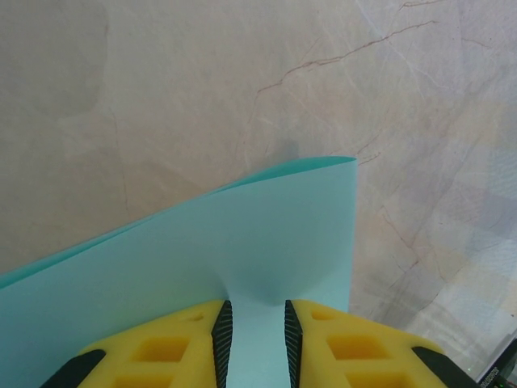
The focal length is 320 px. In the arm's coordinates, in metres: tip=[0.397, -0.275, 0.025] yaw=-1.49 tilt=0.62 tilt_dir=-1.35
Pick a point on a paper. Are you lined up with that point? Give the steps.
Paper: pixel (264, 240)
Going straight down, the gripper lands at: (249, 308)
Offset right in the picture ≈ 0.004 m
Offset up in the picture ≈ 0.023 m
Picture right, in the arm's axes = (cos(yaw), sin(yaw)) = (cos(-1.49), sin(-1.49)) = (0.081, -0.997)
Picture up, in the arm's axes = (-sin(yaw), cos(yaw)) = (0.997, 0.081)
Move = offset right * picture right + offset up * picture up = 0.004 * (0.081, -0.997) + 0.023 * (0.997, 0.081) = (0.023, -0.002) m
Target = tip + move = (0.397, -0.275) + (0.023, -0.002) = (0.420, -0.277) m
Distance to move = sqrt(0.023^2 + (-0.002)^2) = 0.023 m
Lined up (within 0.02 m)? 0.023 >= 0.02, so no
